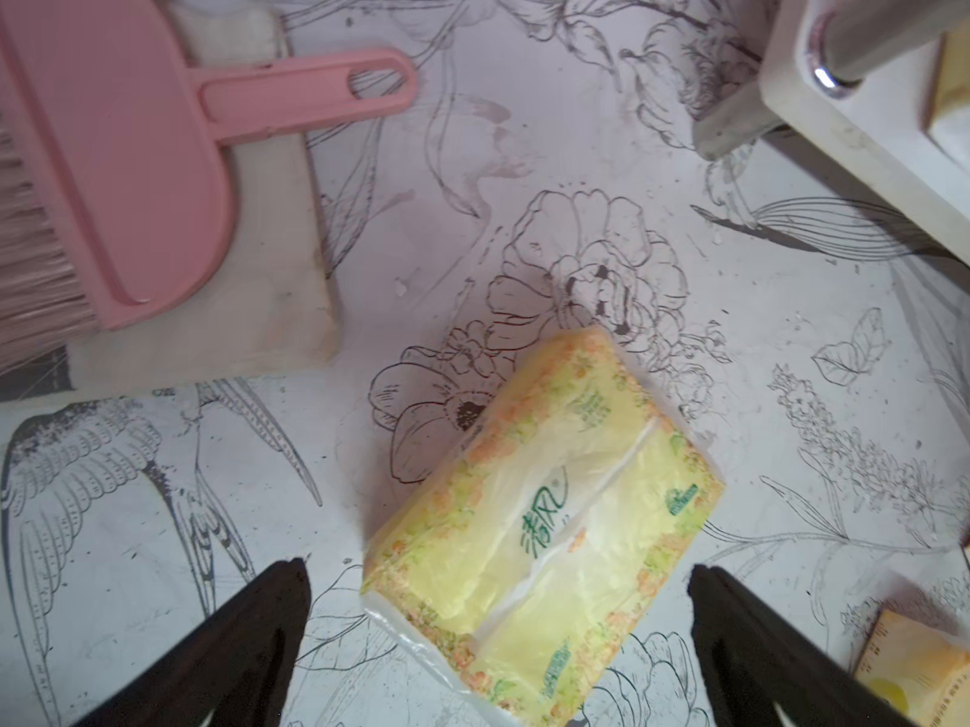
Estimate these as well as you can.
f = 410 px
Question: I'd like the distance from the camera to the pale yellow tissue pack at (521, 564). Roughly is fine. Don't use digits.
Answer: fifteen centimetres

